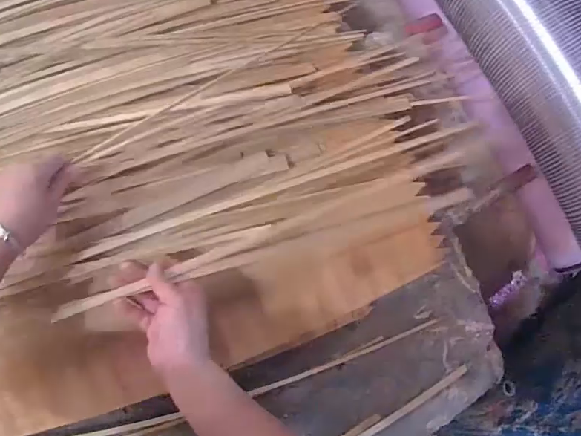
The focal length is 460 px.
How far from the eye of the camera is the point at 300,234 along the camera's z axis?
54.8 centimetres

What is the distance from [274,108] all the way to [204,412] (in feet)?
1.233

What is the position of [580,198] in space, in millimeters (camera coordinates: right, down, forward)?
(425, -15, 576)

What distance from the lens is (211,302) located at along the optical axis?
1.672ft

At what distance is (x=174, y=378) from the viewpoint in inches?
15.92

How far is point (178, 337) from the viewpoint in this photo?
41.3cm

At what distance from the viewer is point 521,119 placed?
0.616 meters

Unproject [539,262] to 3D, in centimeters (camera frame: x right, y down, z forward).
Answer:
(67.0, 14.1, 111.5)

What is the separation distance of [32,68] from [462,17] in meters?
0.633

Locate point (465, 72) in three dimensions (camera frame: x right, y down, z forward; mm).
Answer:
(380, -310, 908)

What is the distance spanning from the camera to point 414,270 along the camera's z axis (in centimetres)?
61.7

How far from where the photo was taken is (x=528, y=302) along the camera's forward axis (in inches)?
41.82

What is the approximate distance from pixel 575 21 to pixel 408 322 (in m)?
0.503

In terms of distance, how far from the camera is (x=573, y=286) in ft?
3.353

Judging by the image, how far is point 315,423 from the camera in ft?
1.861
